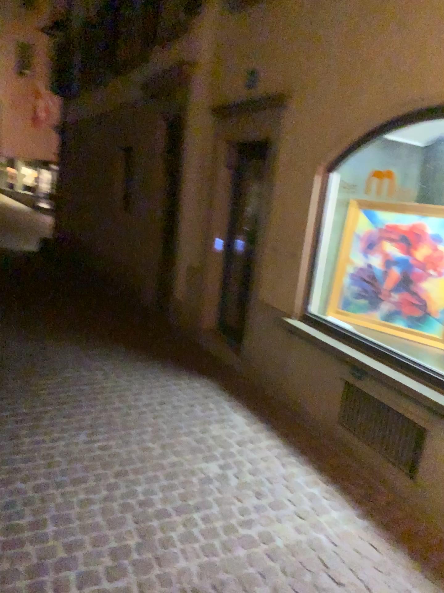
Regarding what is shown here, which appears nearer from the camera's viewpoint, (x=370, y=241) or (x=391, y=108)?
(x=391, y=108)

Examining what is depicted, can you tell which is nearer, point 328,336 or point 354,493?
point 354,493

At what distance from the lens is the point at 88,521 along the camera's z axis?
239 cm

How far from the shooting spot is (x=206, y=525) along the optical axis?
2420mm

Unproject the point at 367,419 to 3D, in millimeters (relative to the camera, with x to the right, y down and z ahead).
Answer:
(912, 803, 3084)

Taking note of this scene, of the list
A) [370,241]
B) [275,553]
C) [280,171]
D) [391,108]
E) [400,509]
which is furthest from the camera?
[280,171]

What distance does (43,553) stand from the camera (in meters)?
2.17

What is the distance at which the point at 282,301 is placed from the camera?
4008 millimetres

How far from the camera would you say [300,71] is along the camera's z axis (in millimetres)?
3783

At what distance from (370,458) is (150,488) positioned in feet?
4.44

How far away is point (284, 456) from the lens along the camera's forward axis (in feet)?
10.2

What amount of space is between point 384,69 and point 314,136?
71 cm

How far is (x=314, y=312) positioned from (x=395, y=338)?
2.13ft

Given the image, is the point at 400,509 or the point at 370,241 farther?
the point at 370,241

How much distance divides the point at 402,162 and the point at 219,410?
2.31 metres

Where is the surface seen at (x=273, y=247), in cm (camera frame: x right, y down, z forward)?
(44, -36, 419)

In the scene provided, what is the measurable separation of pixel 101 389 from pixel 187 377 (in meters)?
0.76

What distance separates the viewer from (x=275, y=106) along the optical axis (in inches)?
160

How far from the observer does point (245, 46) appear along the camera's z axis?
15.3 feet

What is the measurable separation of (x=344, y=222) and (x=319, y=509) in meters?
2.04

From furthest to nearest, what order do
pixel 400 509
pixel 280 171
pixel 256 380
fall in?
pixel 256 380 > pixel 280 171 > pixel 400 509

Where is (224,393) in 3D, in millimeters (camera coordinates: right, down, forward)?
(26, 845, 4039)

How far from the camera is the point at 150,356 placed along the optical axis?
490 centimetres
